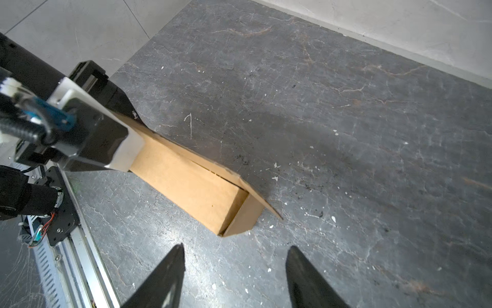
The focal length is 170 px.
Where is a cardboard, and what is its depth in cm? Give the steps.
Pixel: (205, 188)
Edge pixels: (173, 201), (206, 158)
Size in pixels = √((206 - 173)² + (201 - 158)²) = 54 px
Physical size ≈ 5.4 cm
Distance from the camera = focal length · physical size / size in pixels = 170 · 5.4 / 54 = 17.0 cm
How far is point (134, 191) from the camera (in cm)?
38.7
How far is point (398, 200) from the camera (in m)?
0.269
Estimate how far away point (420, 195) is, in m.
0.265
